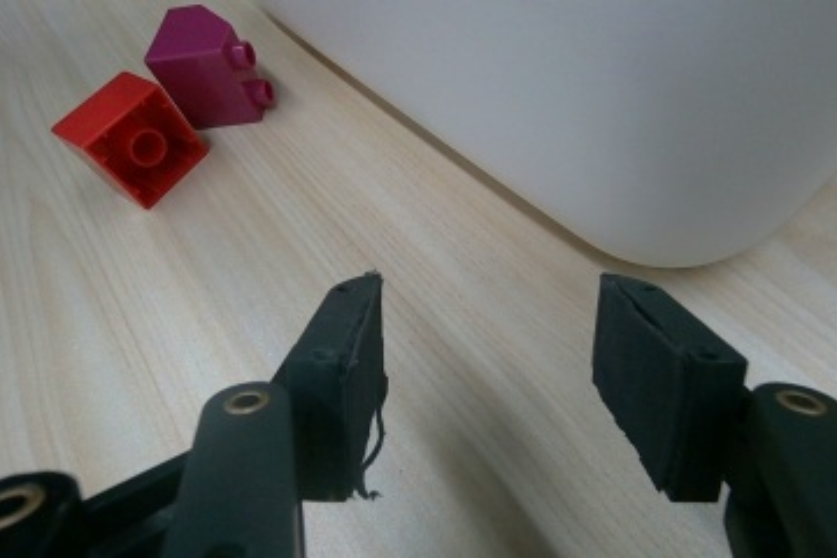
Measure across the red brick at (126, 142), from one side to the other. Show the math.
True span ~ 3.1 cm
Opposite edges: (102, 168), (169, 100)
Apparent span = sqrt((169 - 102)**2 + (168 - 100)**2) = 95 px
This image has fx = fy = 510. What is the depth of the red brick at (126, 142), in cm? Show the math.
Depth = focal length * true span / apparent span = 510 * 3.1 / 95 = 16.6 cm
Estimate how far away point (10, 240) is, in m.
0.181
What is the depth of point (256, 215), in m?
0.171
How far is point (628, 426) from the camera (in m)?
0.084
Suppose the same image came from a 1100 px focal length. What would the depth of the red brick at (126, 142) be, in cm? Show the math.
Depth = focal length * true span / apparent span = 1100 * 3.1 / 95 = 35.9 cm
